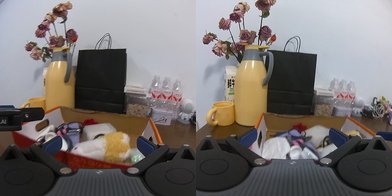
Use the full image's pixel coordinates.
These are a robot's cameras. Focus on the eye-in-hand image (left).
What distance separates the seed jar at x=137, y=103 from the camera? Tell me briefly.
Estimated at 49.6 cm.

Find the distance between the yellow-white plush toy at x=107, y=146 and the camera. Tell me briefly.
About 18.2 cm.

Quick one: the spot at pixel x=87, y=98 or the spot at pixel x=19, y=140, which is farther out from the camera? Answer in a sentence.
The spot at pixel x=87, y=98 lies farther out.

distance the seed jar at x=137, y=103 and the yellow-white plush toy at x=107, y=146
Answer in a sentence.
My estimate is 35.7 cm.

